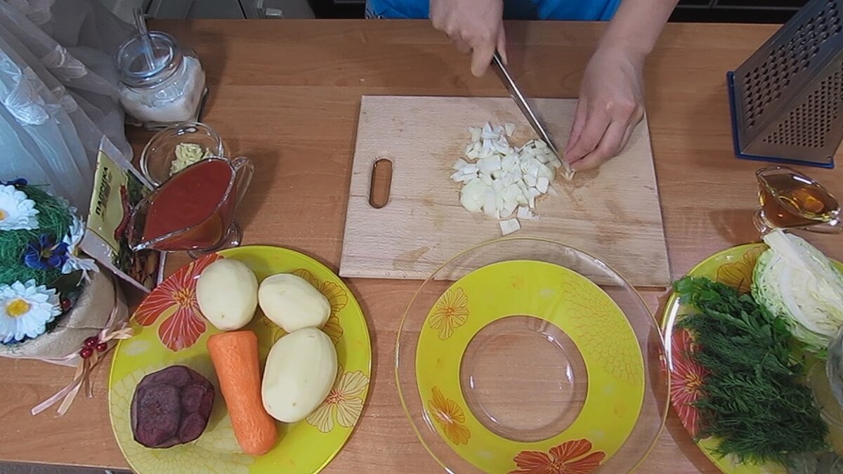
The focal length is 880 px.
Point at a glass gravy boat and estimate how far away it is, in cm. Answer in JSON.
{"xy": [193, 208], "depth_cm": 86.4}
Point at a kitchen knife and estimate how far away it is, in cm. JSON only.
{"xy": [528, 112], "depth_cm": 94.1}
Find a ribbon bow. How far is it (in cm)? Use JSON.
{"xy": [88, 361], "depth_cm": 85.2}
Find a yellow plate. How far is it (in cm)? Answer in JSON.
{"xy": [187, 347], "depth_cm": 86.1}
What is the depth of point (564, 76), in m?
1.023
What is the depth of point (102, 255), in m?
0.803
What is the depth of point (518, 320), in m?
0.876
